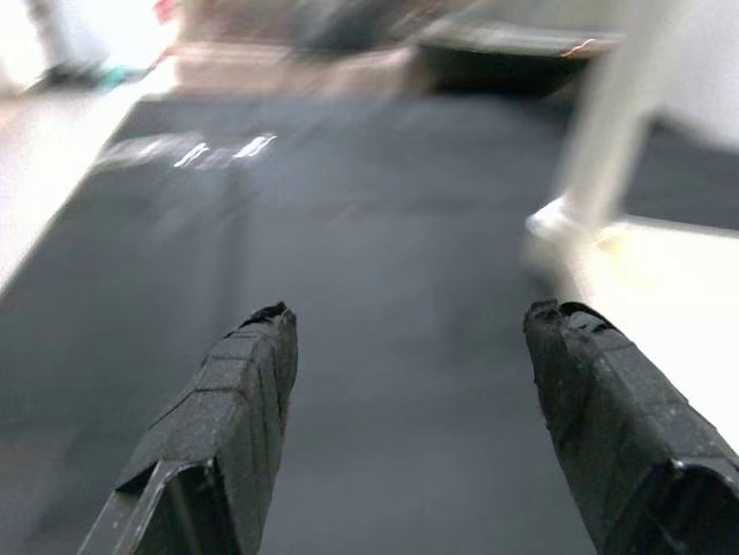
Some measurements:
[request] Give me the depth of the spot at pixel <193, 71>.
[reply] 954 millimeters
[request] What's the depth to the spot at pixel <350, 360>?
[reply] 243 millimeters
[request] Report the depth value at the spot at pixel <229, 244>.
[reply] 325 millimeters
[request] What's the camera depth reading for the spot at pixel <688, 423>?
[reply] 64 millimeters
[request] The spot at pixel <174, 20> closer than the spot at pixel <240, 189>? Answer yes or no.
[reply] No
